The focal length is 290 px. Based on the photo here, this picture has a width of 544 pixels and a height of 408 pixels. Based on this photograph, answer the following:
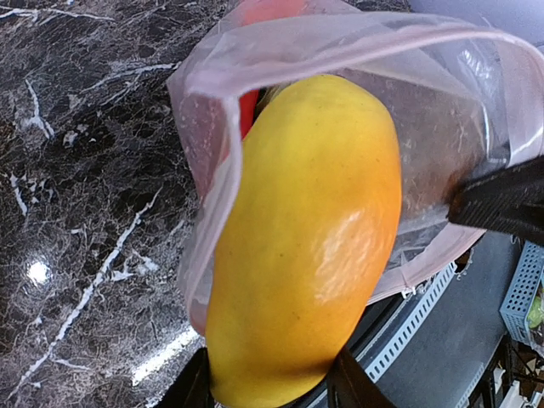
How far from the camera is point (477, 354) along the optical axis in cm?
47.0

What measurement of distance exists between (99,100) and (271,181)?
0.24m

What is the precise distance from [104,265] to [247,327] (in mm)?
204

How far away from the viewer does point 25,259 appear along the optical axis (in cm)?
19.4

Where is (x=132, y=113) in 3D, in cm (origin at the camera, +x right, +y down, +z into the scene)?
(-12.1, -8.4, 23.9)

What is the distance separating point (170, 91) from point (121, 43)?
76mm

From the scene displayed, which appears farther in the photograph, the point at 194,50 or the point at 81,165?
the point at 194,50

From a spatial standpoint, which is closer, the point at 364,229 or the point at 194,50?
the point at 364,229

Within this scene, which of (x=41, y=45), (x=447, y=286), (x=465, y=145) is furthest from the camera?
(x=447, y=286)

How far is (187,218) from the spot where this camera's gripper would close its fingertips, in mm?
184

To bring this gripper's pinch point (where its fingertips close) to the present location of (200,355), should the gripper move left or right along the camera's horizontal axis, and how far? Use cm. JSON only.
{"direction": "left", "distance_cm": 2.3}

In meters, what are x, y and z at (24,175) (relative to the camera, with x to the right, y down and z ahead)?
(-0.213, -0.026, 0.197)

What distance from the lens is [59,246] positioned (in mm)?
209

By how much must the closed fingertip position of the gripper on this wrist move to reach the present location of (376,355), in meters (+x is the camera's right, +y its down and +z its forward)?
(0.148, 0.149, 0.247)

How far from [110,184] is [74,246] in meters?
0.06

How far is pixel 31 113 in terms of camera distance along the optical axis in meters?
0.20

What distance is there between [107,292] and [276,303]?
21.6cm

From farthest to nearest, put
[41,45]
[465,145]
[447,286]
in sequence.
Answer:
[447,286]
[41,45]
[465,145]

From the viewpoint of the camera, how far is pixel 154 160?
0.25 m

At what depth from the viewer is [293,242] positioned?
0.07 metres

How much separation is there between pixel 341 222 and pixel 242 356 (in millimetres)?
46

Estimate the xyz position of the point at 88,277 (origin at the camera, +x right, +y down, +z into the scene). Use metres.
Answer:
(-0.154, 0.063, 0.218)

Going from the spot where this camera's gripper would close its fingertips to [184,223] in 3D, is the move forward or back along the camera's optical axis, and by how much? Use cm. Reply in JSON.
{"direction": "forward", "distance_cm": 16.3}

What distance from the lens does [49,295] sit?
201mm

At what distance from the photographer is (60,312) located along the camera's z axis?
204mm

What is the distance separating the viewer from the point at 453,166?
70mm

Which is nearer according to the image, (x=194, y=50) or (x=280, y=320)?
(x=280, y=320)
